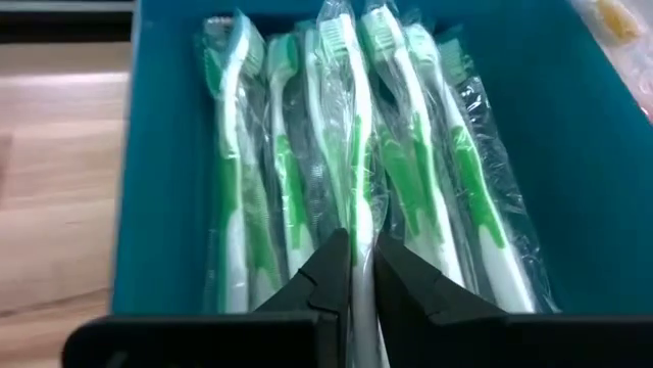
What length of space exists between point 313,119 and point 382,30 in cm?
6.0

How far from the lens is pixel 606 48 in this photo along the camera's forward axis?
142 millimetres

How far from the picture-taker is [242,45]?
0.16 metres

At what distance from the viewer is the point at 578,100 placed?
14.5 cm

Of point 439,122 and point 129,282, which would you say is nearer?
point 129,282

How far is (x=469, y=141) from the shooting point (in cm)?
15.1

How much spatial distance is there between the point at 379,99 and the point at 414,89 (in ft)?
0.06

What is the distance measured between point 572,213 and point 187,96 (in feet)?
0.57

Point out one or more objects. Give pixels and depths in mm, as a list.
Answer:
- green toothbrush (362, 155): 124 mm

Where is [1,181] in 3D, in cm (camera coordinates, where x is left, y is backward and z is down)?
(14.2, -14.2, -0.2)

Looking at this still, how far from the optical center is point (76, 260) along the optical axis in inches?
5.23

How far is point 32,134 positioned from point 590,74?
253mm

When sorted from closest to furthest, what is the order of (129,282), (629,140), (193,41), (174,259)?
1. (129,282)
2. (174,259)
3. (629,140)
4. (193,41)

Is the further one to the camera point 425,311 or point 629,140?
point 629,140

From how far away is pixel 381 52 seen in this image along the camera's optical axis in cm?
15.8

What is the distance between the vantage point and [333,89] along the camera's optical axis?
14.8 centimetres

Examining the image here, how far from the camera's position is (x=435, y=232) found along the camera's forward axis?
0.418ft

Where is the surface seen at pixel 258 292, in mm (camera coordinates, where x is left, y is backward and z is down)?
(26, -120, 38)
